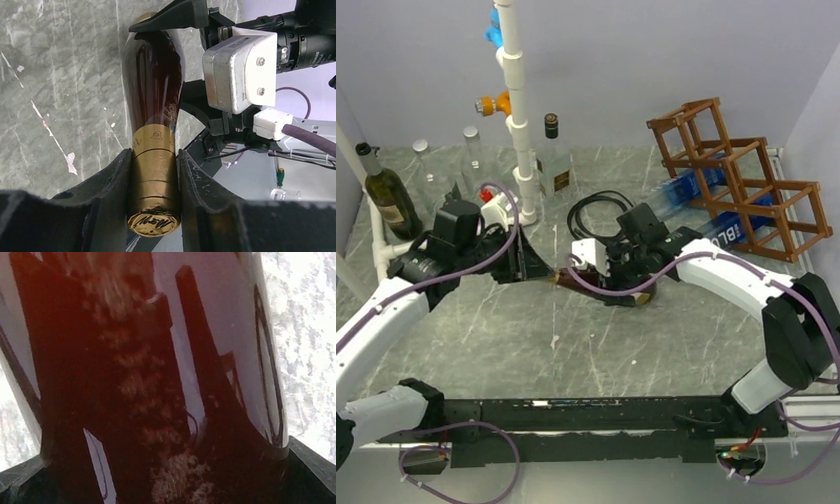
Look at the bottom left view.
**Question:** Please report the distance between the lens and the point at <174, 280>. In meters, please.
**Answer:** 0.07 m.

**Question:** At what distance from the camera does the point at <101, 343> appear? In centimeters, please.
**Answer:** 7 cm.

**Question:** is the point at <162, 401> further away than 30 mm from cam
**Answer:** Yes.

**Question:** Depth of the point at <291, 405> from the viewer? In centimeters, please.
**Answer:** 23 cm.

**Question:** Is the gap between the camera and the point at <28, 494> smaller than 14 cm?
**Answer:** Yes.

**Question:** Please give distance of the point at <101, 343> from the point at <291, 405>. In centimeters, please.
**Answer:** 19 cm.

